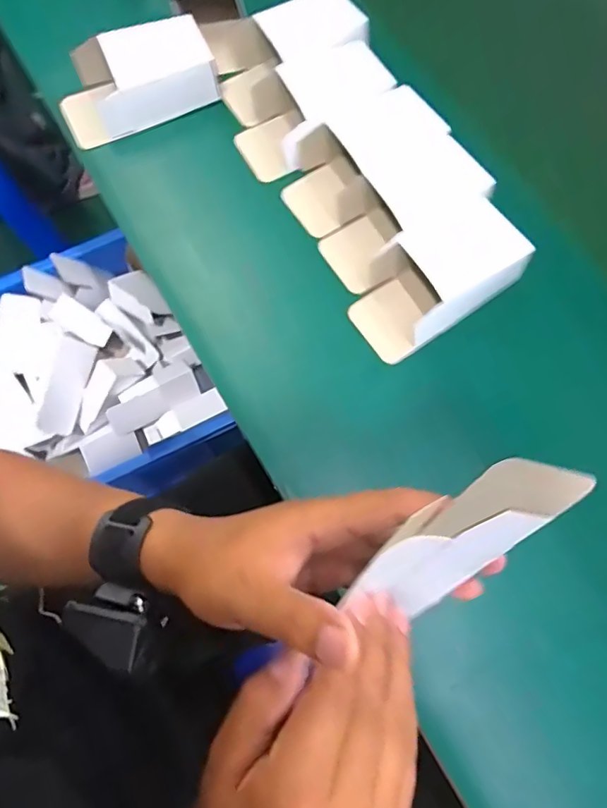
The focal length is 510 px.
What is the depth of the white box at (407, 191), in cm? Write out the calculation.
Edges: (337, 130), (495, 213)
Physical size ≈ 15.5 cm
Size in the image = √((495 − 337)² + (213 − 130)²) = 178 px
Distance from the camera = focal length × physical size ÷ size in the image = 510 × 15.5 ÷ 178 = 44.4 cm
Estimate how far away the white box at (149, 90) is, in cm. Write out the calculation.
Edges: (59, 108), (213, 55)
Physical size ≈ 15.4 cm
Size in the image = √((213 − 59)² + (108 − 55)²) = 163 px
Distance from the camera = focal length × physical size ÷ size in the image = 510 × 15.4 ÷ 163 = 48.2 cm
